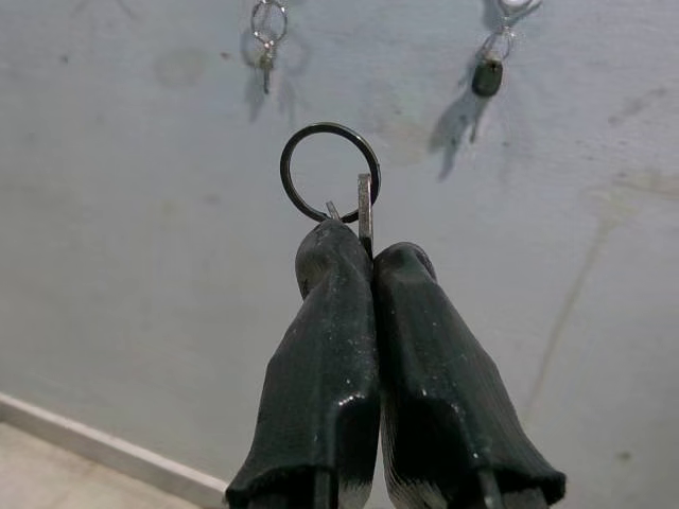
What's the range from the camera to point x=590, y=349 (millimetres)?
485 mm
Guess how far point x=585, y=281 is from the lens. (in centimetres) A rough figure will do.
46 cm
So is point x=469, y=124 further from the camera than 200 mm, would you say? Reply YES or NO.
YES
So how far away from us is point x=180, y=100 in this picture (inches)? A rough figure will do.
22 in
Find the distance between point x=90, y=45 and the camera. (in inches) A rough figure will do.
23 in
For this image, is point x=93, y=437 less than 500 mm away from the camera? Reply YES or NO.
NO
